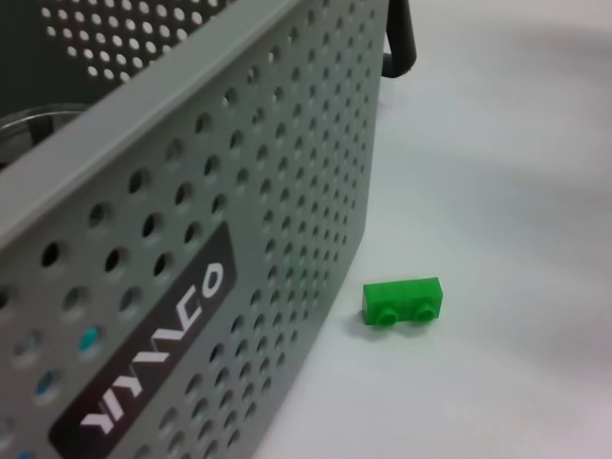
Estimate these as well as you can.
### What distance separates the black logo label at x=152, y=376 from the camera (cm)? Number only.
13.4

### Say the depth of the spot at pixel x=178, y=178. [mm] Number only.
123

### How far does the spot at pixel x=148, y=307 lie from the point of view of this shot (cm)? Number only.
12.5

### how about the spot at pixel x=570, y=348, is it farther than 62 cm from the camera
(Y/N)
N.

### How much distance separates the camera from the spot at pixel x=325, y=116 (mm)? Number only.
189

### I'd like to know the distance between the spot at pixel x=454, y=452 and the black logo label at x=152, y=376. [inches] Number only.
5.2

